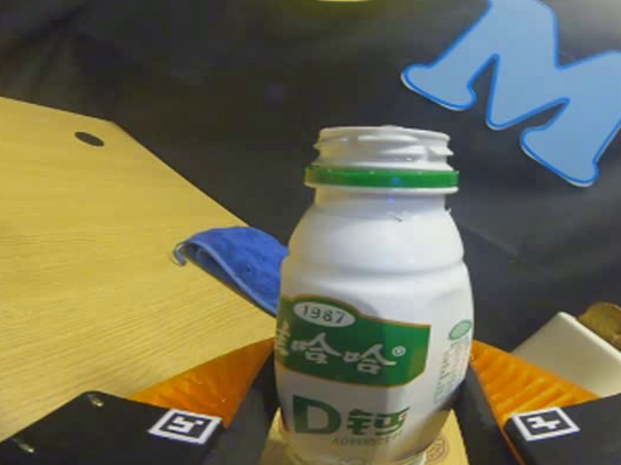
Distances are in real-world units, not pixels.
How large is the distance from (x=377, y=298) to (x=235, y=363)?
65 mm

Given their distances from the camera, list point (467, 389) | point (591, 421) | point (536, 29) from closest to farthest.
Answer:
point (591, 421), point (467, 389), point (536, 29)

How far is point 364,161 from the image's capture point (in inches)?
3.33

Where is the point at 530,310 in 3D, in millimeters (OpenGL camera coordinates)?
(338, -141, -459)

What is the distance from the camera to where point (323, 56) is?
48.3 cm

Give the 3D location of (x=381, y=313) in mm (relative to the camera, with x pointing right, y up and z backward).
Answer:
(16, -22, -80)

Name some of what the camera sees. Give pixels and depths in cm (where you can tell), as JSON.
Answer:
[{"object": "white water bottle", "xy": [371, 303]}, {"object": "white toaster", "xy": [597, 355], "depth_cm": 28.8}]

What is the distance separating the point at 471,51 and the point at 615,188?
339mm

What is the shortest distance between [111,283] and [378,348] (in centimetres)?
25.4

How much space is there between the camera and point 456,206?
46.9 cm

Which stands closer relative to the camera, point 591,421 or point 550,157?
point 591,421

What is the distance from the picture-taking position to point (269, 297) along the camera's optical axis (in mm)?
366

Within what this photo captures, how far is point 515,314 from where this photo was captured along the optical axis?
1.532 ft

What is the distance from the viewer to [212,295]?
0.338 meters

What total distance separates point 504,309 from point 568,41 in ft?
1.732

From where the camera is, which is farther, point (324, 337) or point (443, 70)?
point (443, 70)

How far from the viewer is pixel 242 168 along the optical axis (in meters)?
0.543

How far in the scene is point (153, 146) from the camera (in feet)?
1.854
